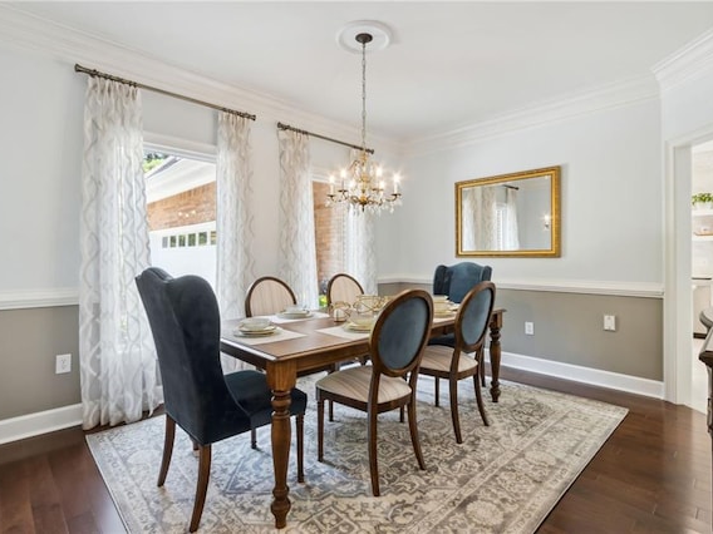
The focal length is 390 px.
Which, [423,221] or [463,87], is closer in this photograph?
[463,87]

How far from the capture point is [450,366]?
2.44m

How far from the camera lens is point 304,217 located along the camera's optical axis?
3898 millimetres

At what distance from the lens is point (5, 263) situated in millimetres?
2450

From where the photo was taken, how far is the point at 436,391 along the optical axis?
2.93 m

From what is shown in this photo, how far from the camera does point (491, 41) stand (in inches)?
104

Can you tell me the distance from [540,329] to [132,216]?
3.66m

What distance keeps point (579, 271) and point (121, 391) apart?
12.7 ft

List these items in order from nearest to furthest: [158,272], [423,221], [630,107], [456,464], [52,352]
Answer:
[158,272], [456,464], [52,352], [630,107], [423,221]

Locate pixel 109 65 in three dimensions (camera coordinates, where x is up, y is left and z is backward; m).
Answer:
(1.41, 1.72, -2.77)

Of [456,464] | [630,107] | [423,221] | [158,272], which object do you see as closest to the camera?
[158,272]

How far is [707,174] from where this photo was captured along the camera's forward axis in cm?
518

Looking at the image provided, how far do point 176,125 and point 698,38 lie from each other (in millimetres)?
3760

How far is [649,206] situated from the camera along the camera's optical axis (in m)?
3.17

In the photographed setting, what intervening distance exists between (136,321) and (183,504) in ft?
4.74

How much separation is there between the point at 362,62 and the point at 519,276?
8.33 ft

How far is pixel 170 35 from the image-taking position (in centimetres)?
261

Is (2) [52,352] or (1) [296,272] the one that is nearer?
(2) [52,352]

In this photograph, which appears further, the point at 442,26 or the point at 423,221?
the point at 423,221

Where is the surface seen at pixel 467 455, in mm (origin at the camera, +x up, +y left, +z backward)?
(-1079, -636, -2222)

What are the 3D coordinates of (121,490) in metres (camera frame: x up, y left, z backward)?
(-1.09, 1.15, -1.93)

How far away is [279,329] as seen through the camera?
2279 mm

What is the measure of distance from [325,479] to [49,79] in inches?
118
